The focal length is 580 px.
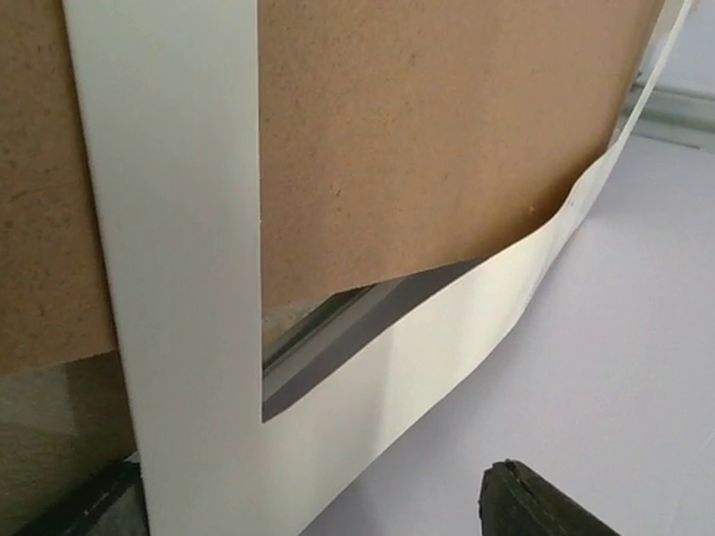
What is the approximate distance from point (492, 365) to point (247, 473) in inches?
6.23

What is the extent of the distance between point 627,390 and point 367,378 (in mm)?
144

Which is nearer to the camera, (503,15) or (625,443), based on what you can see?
(503,15)

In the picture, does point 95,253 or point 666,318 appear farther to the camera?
point 666,318

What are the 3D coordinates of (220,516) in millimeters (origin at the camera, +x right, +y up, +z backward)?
(-24, -44, -98)

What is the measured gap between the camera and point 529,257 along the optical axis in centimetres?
22.1

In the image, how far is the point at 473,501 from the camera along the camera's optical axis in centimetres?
18.7

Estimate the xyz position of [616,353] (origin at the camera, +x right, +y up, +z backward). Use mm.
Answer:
(108, -36, -249)

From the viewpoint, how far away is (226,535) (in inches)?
4.01

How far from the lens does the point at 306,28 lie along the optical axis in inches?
3.25

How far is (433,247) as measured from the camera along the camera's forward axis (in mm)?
153

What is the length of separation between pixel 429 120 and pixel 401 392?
70 millimetres

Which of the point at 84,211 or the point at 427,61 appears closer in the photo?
the point at 84,211

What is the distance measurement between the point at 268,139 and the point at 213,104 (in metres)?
0.014

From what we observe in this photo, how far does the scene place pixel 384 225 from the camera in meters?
0.125

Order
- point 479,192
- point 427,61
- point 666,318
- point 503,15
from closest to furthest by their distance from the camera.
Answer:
point 427,61
point 503,15
point 479,192
point 666,318

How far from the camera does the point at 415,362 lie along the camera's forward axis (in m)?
0.157

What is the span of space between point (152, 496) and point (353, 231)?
0.060m

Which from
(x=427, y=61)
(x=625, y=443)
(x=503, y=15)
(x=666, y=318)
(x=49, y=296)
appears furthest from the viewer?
(x=666, y=318)

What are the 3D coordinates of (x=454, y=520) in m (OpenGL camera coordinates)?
(0.030, -0.079, -0.180)

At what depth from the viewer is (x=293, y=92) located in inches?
3.32

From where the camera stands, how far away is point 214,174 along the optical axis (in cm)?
7.3

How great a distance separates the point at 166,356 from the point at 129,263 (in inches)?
0.60
